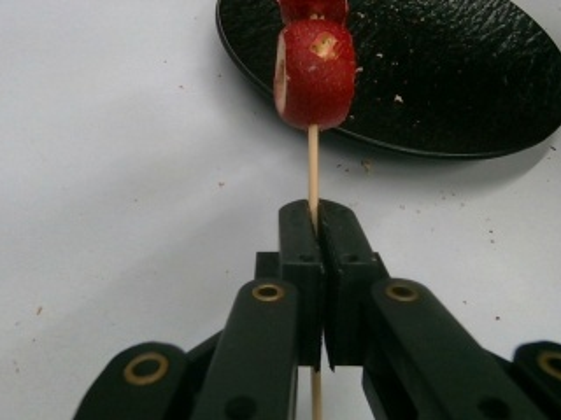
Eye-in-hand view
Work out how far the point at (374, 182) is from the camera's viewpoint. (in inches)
Approximately 7.2in
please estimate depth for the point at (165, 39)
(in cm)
Approximately 22.6cm
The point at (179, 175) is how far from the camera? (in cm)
Approximately 17.1cm
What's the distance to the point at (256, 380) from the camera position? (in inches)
Approximately 2.0in
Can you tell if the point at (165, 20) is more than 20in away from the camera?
No
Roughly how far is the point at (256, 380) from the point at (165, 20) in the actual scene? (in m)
Approximately 0.244m
